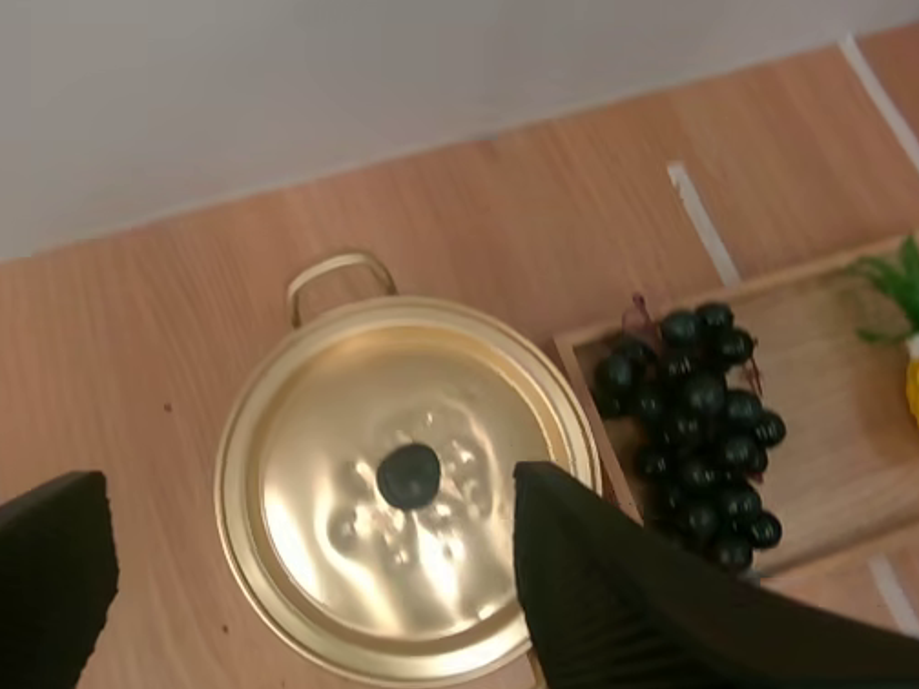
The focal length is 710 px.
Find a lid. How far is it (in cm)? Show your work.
Position in the image: (378, 434)
Endpoints: (321, 662), (476, 312)
Size in pixels = sqrt((476 - 321)^2 + (662 - 312)^2) = 383 px
Physical size ≈ 16.7 cm
Depth = focal length * physical size / size in pixels = 710 * 16.7 / 383 = 31.0 cm
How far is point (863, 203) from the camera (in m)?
0.458
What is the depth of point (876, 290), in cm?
42.9
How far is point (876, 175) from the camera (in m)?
0.464
